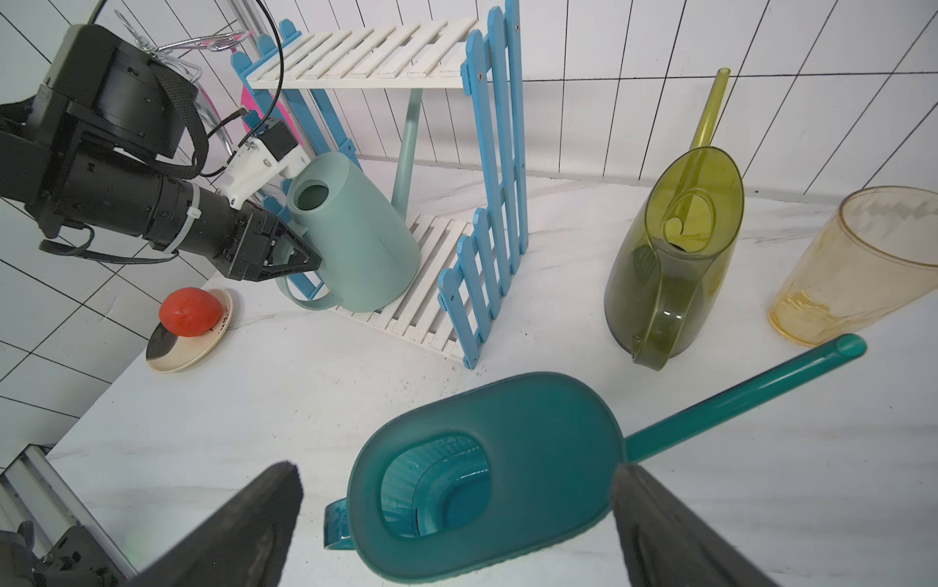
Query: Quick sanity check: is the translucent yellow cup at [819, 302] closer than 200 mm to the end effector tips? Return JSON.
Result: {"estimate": false}
